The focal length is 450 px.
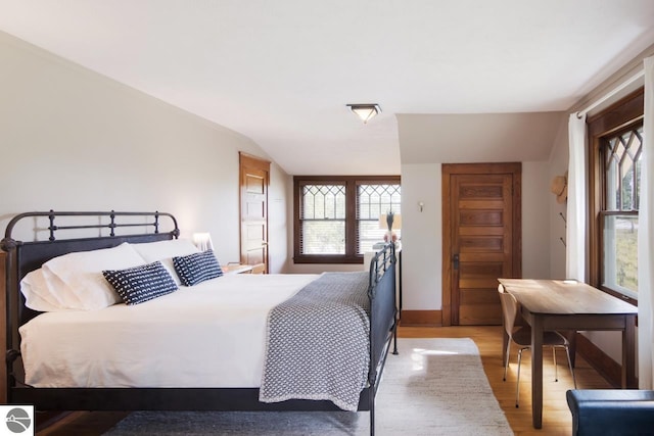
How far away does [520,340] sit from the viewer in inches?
126

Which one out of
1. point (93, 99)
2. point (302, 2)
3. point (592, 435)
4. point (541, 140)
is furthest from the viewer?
point (541, 140)

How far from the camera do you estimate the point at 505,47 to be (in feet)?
9.03

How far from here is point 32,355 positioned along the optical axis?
2.49 m

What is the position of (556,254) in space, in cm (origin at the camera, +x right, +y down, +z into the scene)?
(255, 41, 496)

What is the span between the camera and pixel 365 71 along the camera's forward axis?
3.23 metres

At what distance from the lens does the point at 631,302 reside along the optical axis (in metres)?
3.33

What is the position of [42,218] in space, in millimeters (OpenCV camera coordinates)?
(-1825, 0, 2861)

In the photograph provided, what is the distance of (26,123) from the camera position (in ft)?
8.98

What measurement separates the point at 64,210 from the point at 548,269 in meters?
4.90

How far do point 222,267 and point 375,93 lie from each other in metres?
2.48

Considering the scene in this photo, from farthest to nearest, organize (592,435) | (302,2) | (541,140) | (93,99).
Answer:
1. (541,140)
2. (93,99)
3. (302,2)
4. (592,435)

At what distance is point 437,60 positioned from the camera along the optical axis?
300 centimetres

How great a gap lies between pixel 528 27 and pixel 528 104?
6.37 feet

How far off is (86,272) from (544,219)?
4.70m

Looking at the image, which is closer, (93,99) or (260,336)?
(260,336)

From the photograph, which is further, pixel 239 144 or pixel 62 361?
pixel 239 144

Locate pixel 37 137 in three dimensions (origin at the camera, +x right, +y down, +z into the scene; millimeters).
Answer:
(-1825, -509, 2811)

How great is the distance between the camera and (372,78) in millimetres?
3373

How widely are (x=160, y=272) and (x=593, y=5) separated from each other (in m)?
3.00

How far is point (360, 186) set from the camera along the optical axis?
7625 millimetres

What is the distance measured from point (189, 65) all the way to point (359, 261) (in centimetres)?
504

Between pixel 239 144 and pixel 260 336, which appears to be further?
pixel 239 144
